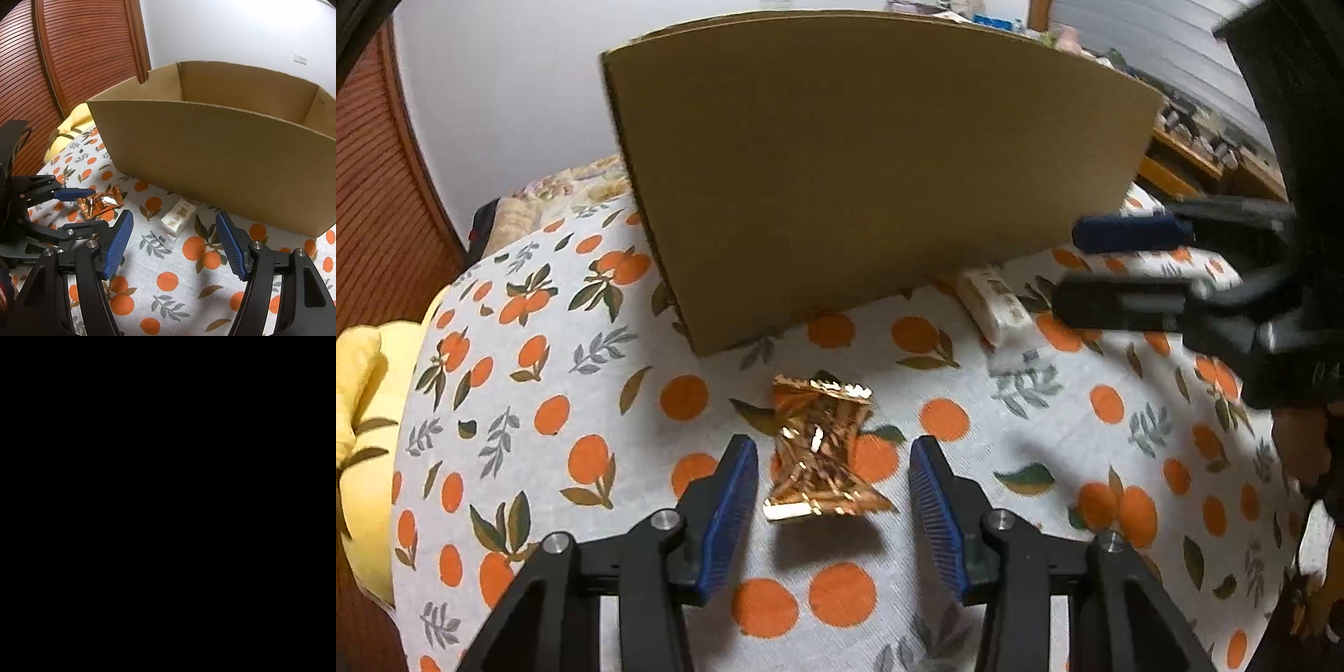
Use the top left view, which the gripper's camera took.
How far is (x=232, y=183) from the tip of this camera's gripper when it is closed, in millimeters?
57

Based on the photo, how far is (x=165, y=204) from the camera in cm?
19.1

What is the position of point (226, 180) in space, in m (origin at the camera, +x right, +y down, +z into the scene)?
(0.051, 0.011, 0.133)

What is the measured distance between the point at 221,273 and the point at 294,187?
10.2 cm

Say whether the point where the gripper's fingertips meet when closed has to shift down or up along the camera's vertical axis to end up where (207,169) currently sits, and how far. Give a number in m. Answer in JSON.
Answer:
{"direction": "up", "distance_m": 0.038}

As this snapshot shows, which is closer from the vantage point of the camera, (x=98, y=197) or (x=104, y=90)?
(x=98, y=197)

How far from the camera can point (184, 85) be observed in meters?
0.32

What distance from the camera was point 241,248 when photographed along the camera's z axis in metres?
0.07

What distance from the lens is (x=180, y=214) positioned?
16.1 centimetres

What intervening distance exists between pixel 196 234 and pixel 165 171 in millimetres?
76

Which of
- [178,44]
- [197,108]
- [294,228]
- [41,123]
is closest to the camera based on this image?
[197,108]

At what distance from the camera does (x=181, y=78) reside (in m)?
0.31

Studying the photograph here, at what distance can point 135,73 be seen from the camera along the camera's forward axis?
1.04 meters

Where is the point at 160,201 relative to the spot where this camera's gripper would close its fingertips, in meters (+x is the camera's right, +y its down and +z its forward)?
(-0.016, 0.002, 0.067)

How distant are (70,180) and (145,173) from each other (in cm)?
15.6

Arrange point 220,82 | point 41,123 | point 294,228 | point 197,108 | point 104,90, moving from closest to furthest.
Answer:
point 197,108
point 294,228
point 220,82
point 41,123
point 104,90

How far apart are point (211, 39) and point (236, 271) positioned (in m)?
2.08

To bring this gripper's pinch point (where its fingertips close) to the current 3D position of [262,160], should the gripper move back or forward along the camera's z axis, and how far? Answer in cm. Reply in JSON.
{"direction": "back", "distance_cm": 3.0}

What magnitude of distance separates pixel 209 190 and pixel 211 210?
0.108 feet

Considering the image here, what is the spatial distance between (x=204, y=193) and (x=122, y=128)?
0.364 ft

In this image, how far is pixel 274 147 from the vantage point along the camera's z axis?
3.38 inches

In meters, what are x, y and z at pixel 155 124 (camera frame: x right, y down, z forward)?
(-0.010, -0.036, 0.129)

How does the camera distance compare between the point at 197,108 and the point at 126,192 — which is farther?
the point at 126,192

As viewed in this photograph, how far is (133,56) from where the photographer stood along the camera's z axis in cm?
96.0

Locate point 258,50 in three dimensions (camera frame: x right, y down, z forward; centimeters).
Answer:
(99.1, -133.3, 119.4)

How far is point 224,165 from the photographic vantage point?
0.12 m

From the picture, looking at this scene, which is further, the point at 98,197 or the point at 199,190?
the point at 98,197
